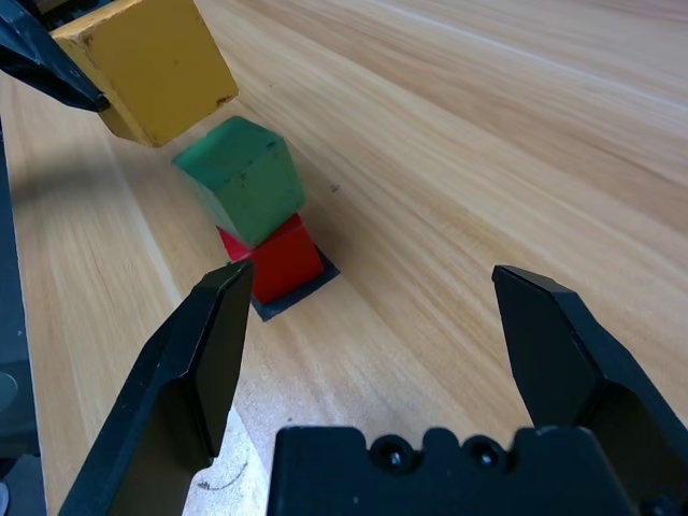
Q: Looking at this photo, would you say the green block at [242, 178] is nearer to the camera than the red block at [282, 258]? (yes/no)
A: Yes
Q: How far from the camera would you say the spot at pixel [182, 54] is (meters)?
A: 0.137 meters
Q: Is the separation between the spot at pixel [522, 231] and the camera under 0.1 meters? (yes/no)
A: No
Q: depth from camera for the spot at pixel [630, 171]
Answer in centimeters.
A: 22.8 centimeters
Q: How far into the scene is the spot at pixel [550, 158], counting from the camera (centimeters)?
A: 24.9 centimeters
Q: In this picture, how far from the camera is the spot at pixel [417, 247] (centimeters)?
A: 23.1 centimeters
